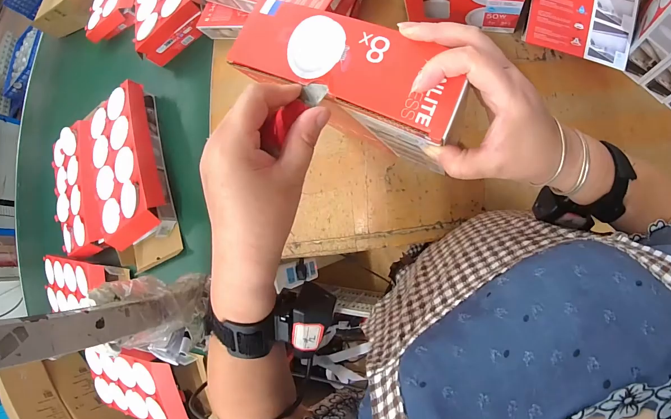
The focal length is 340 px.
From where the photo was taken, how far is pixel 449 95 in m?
0.196

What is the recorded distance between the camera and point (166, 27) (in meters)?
0.610

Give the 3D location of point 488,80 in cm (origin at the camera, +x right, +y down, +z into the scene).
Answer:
(9.0, -7.7, 18.0)

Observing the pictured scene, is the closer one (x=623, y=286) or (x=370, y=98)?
(x=623, y=286)

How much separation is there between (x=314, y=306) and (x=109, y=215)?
0.593m

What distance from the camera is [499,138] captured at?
0.667 feet

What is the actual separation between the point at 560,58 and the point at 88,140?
1010 millimetres

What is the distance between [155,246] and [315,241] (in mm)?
403

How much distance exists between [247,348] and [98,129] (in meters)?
0.697

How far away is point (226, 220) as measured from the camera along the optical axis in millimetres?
207

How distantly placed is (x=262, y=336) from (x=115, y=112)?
649 mm

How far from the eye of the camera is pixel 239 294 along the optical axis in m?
0.222

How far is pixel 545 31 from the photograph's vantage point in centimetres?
38.9

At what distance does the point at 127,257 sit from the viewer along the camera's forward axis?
72.0cm

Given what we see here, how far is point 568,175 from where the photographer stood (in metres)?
0.215

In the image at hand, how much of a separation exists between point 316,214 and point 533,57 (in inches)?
17.59

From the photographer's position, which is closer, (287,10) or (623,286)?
(623,286)

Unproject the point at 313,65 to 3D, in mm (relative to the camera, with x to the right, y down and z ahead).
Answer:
(-18, -99, 226)

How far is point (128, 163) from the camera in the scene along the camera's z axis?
60.5cm

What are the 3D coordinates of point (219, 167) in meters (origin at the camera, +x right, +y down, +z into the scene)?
(-0.069, -0.023, 0.196)
